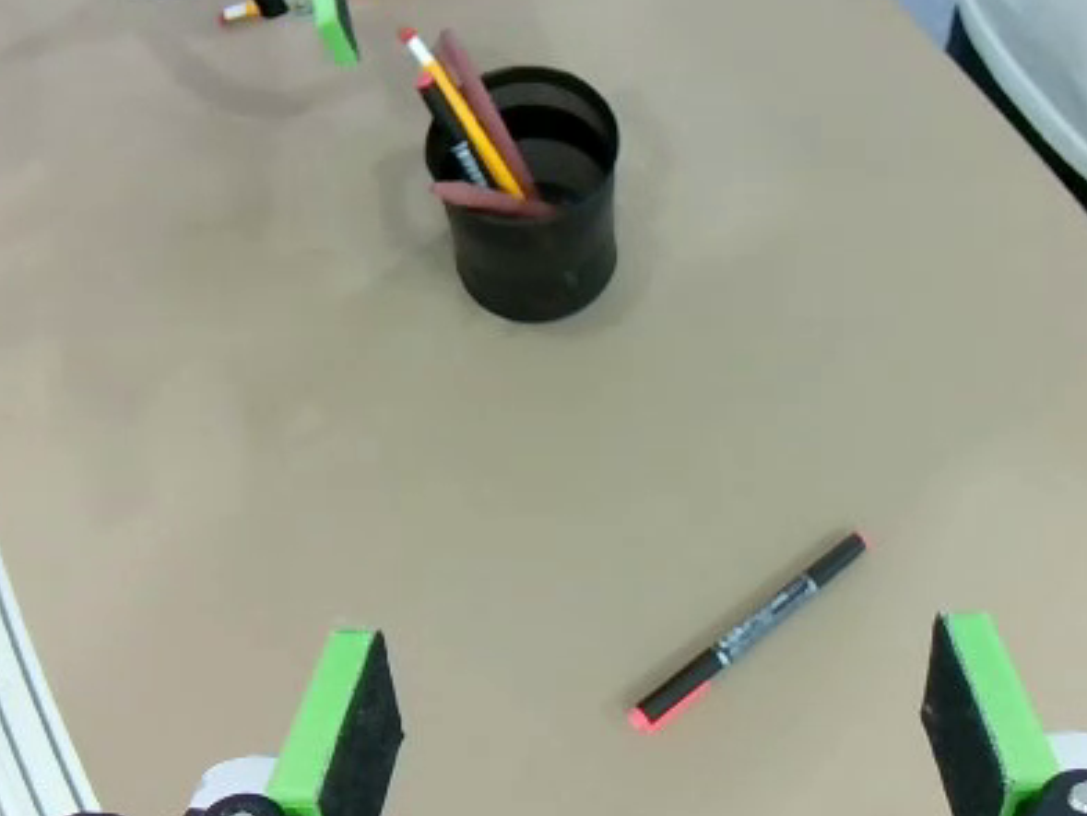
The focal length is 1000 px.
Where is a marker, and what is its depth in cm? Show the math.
Location: (690, 681)
Opposite edges: (637, 725), (864, 544)
Span in pixels = sqrt((864 - 637)^2 + (725 - 544)^2) = 290 px
True span: about 13.1 cm
Distance from the camera = focal length * true span / span in pixels = 1000 * 13.1 / 290 = 45.2 cm
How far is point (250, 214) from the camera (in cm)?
51.2
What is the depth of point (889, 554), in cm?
45.3
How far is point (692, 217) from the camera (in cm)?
51.9
